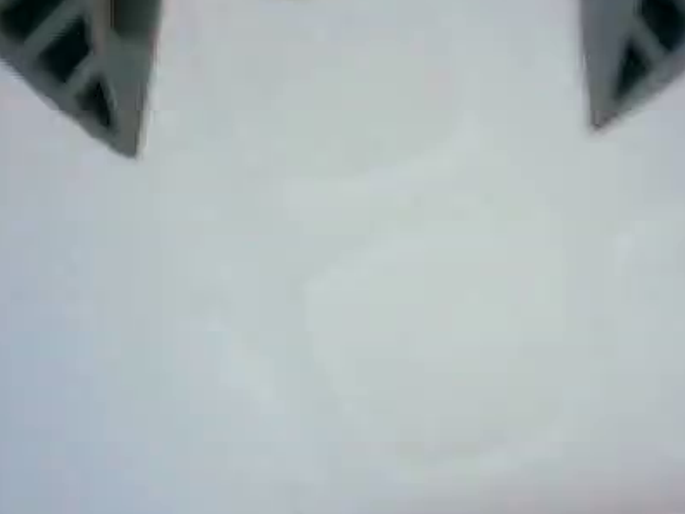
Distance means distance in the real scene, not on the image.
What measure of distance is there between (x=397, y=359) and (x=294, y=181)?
69 millimetres

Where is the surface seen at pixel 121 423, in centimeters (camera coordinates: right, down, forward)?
(-7.8, 5.9, 27.3)

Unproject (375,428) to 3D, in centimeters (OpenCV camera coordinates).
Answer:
(1.1, 5.9, 26.9)

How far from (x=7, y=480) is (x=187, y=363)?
0.231 ft

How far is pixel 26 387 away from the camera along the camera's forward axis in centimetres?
26.6

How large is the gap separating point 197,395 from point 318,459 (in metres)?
0.049

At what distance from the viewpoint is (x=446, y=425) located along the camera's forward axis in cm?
26.5

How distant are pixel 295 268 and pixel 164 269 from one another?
0.050 meters

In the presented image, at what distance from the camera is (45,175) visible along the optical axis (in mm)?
280

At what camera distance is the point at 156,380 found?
0.913 ft

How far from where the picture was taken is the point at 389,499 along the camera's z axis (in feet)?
0.895

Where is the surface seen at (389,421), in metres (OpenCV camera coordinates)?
(0.016, 0.056, 0.267)

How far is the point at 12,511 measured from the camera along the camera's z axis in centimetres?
25.3

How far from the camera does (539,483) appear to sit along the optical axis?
26.6 cm

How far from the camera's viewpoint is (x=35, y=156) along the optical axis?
0.921 ft

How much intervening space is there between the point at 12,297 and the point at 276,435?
10.6 centimetres

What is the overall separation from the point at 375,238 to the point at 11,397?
5.33 inches

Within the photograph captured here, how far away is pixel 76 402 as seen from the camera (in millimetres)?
270
